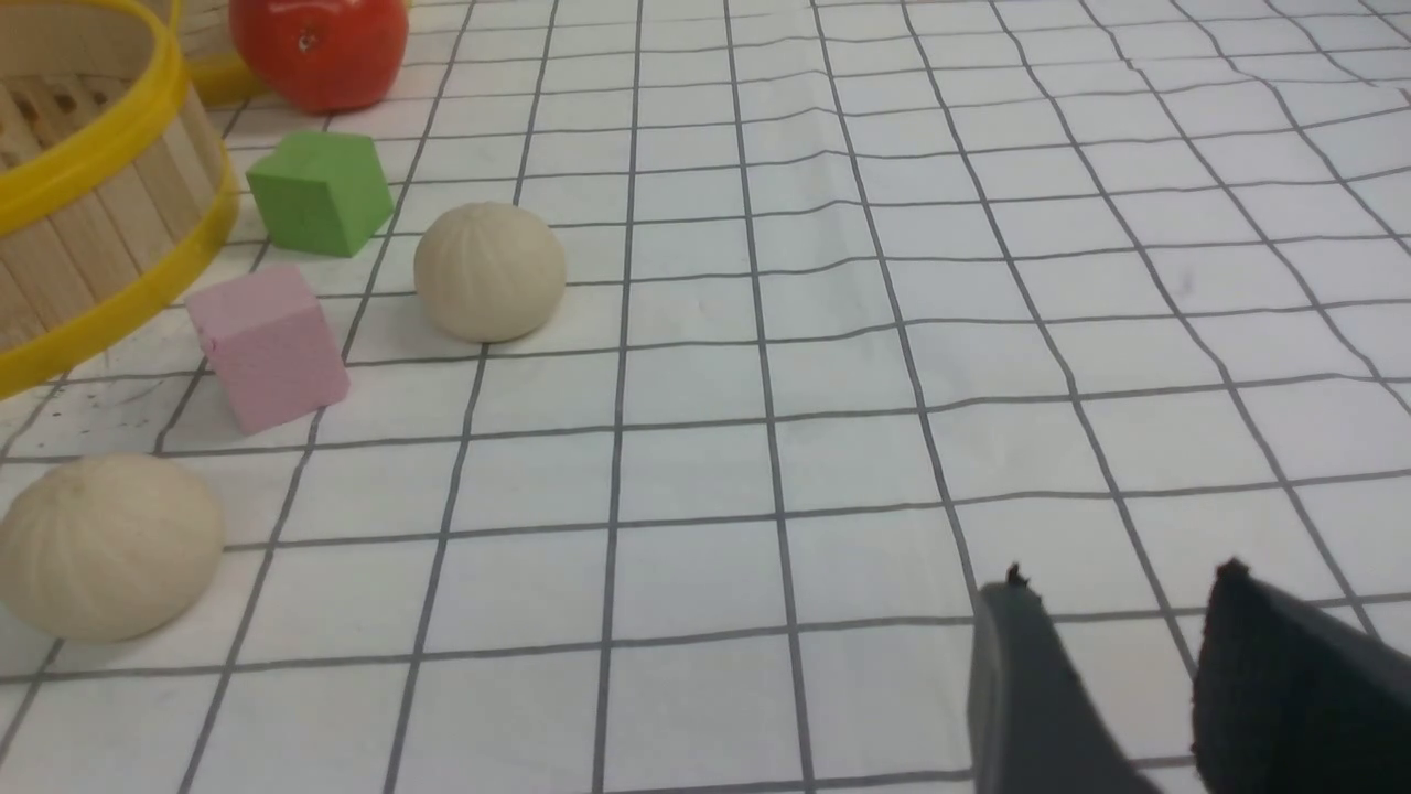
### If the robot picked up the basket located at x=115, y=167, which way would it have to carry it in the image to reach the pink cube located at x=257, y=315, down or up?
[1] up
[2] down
[2]

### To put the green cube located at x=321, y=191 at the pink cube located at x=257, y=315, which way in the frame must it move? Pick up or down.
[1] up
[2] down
[2]

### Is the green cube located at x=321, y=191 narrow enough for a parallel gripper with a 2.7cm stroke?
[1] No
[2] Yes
[1]

